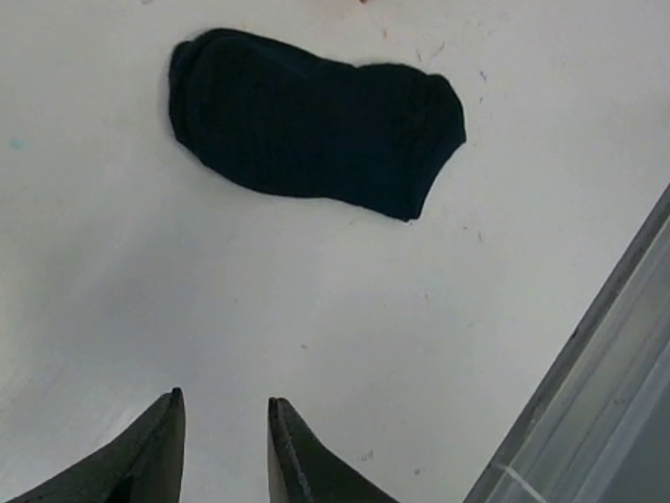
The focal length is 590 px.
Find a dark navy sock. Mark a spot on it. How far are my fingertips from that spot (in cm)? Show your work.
Where the fingertips would meet: at (224, 408), depth: about 14.9 cm
Dark navy sock: at (291, 123), depth: about 33.4 cm
Ahead = object depth - fingertip depth = 33.4 - 14.9 = 18.5 cm
Right of the fingertips: about 3.1 cm
Down from the fingertips: about -13.9 cm
Straight-line distance = sqrt(ahead^2 + right^2 + down^2) = sqrt(18.5^2 + 3.1^2 + (-13.9)^2) = 23.3 cm
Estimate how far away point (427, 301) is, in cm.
38.6
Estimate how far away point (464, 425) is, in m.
0.401
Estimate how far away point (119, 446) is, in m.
0.106
